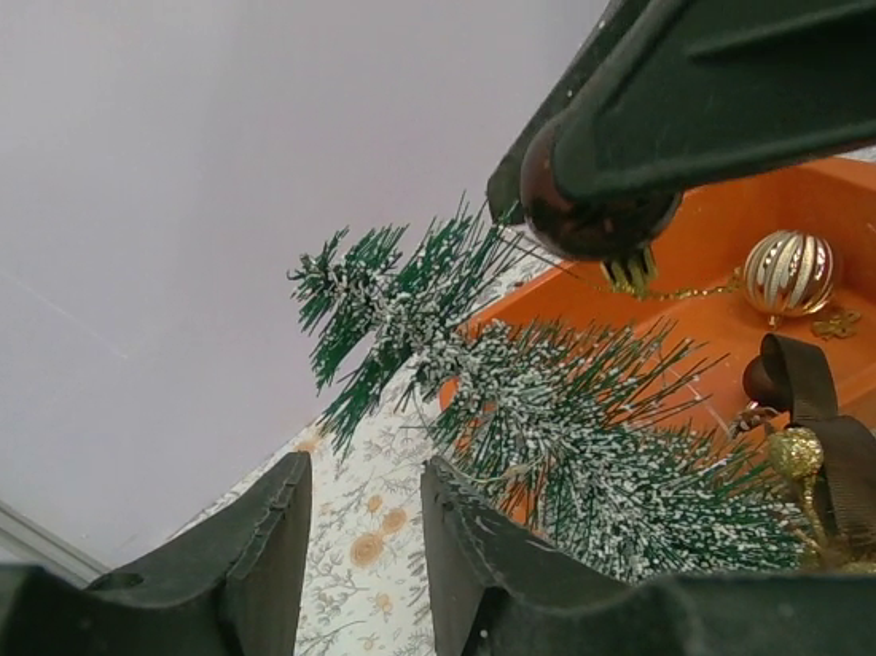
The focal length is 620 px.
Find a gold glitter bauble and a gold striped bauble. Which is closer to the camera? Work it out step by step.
Gold glitter bauble: at (792, 449), depth ≈ 15.7 cm
Gold striped bauble: at (789, 274), depth ≈ 51.2 cm
Compare the depths: 15.7 < 51.2
Answer: gold glitter bauble
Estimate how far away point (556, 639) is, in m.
0.052
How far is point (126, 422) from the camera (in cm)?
72.9
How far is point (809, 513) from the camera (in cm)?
15.2
